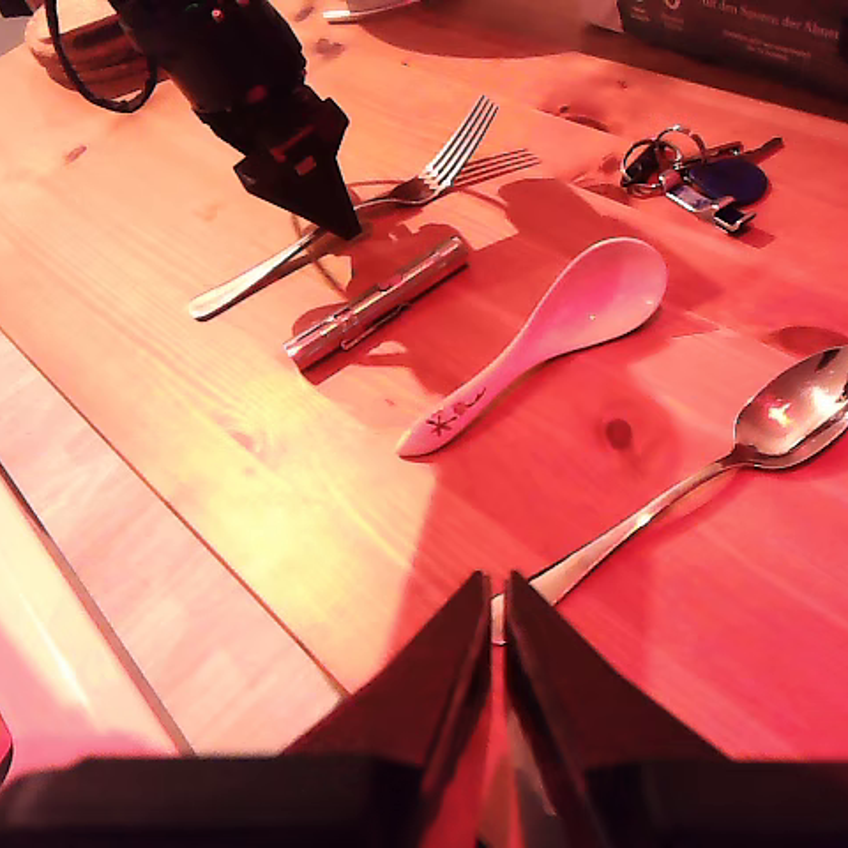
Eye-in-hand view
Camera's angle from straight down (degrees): 41°
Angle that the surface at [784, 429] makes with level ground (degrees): 21°
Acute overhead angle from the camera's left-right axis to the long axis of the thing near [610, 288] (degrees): 28°
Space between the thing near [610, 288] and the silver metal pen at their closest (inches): 3 inches
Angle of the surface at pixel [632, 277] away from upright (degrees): 14°
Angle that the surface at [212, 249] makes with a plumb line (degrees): 90°
